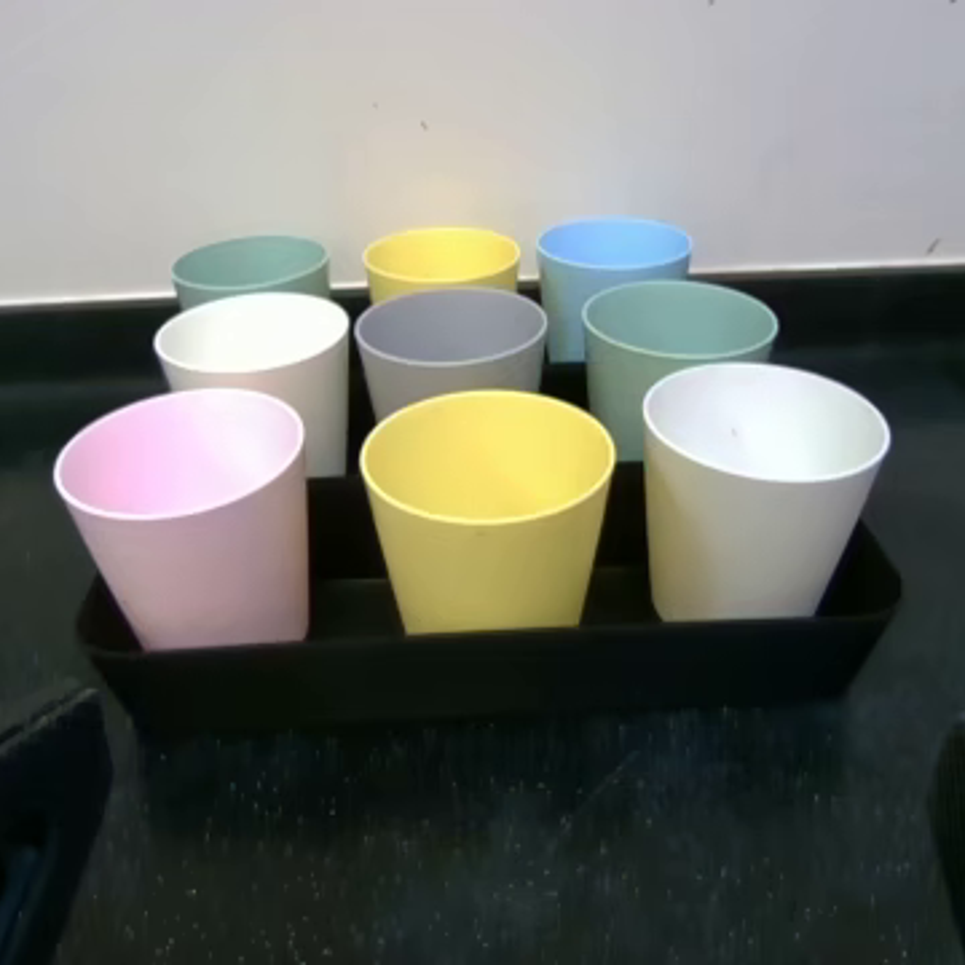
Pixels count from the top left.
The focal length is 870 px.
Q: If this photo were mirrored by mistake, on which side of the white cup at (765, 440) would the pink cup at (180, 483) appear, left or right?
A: Right.
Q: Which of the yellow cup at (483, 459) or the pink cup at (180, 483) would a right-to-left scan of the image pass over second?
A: The pink cup.
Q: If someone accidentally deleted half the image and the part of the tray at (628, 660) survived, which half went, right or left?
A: Left.
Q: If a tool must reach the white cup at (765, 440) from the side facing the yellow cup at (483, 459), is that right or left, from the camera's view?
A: Left.
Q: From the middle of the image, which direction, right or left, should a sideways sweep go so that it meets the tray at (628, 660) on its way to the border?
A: Right.
